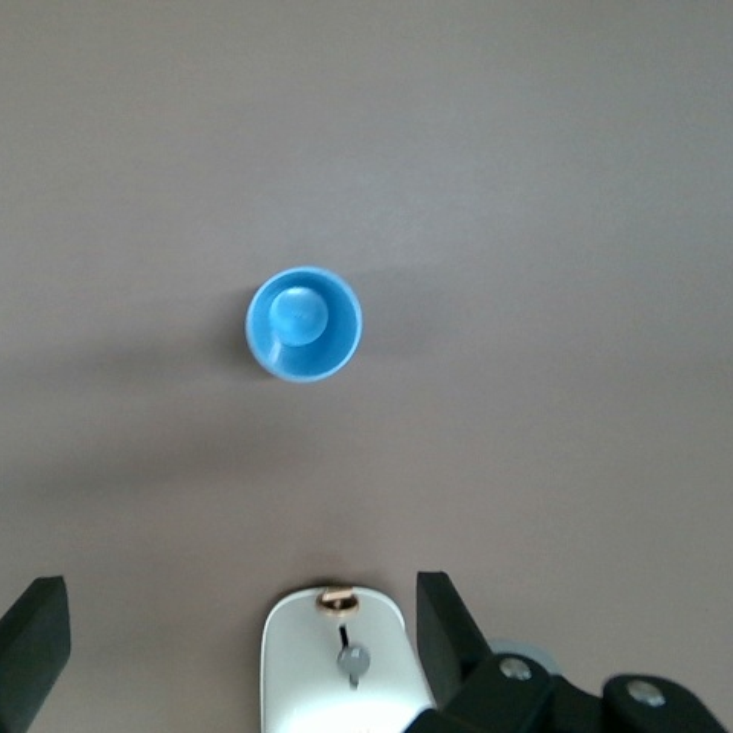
Lining my fingers up with the blue cup takes a sideways move of 3 cm right.
In the wrist camera frame, the gripper points at the blue cup by going up.
